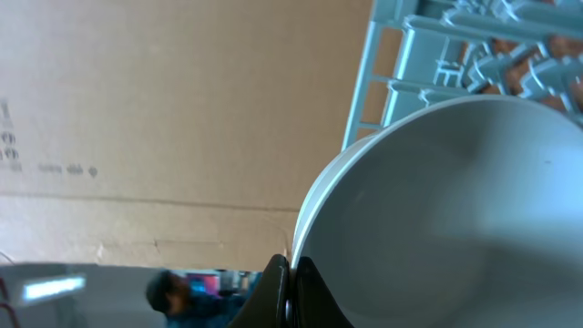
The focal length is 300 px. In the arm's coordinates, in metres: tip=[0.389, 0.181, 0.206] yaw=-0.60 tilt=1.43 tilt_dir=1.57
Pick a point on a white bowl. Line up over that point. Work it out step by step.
White bowl: at (455, 219)
Spot straight below the gripper: (560, 283)
Error right in the image: about -0.013 m
Error up in the image: about 0.028 m
Image right, in the arm's axes = (cos(yaw), sin(yaw)) = (cos(-0.60), sin(-0.60)) = (0.825, -0.565)
Image up, in the arm's axes = (-sin(yaw), cos(yaw)) = (0.565, 0.825)
Move = error right * image right + error up * image up = -0.013 * (0.825, -0.565) + 0.028 * (0.565, 0.825) = (0.005, 0.030) m
Goal = tip + move = (0.389, 0.181) + (0.005, 0.030) = (0.394, 0.211) m
Distance to move = sqrt(0.005^2 + 0.030^2) = 0.030 m
Already lined up (within 0.02 m)? 0.030 >= 0.02, so no
